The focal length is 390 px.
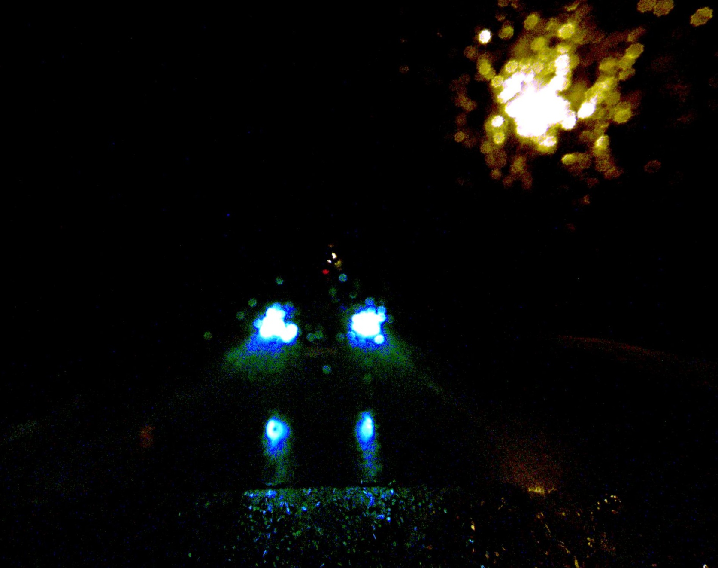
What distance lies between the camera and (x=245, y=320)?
52.8 feet

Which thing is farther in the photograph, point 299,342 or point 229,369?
point 229,369

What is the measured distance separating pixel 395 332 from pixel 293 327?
660 centimetres

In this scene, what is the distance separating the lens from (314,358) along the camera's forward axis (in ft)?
18.3

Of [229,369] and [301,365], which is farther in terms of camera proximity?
[229,369]

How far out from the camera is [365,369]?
235 inches

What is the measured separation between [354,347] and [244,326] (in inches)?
350

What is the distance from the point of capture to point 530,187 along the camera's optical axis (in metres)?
15.3

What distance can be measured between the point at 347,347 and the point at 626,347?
283 inches

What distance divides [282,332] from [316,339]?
0.54m

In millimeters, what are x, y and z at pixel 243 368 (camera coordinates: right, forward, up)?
(-2194, 7200, -1610)

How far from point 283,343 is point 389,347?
14.0 feet

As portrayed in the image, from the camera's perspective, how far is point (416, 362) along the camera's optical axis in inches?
307

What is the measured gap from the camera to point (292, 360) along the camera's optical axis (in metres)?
5.60

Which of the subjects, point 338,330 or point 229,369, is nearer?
point 338,330

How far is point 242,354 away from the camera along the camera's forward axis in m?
8.72

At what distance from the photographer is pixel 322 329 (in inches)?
230

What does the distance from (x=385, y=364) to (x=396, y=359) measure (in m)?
0.57

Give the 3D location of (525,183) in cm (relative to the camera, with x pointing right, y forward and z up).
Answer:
(634, 1582, 384)

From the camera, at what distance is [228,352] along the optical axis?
28.5 ft

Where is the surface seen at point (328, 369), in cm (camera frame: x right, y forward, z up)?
(-45, 580, -128)
